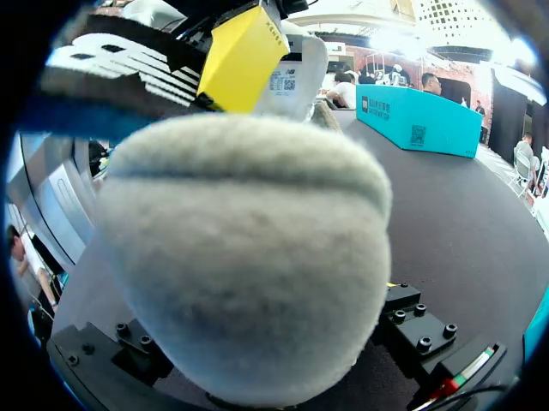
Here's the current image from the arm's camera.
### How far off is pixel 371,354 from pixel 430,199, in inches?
about 8.1 inches

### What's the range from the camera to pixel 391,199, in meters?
about 0.194 meters

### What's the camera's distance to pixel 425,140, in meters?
about 0.294 meters

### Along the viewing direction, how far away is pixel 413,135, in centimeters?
about 29.4 centimeters

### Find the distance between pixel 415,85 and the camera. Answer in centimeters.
about 323.4 centimeters

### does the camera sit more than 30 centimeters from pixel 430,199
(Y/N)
N

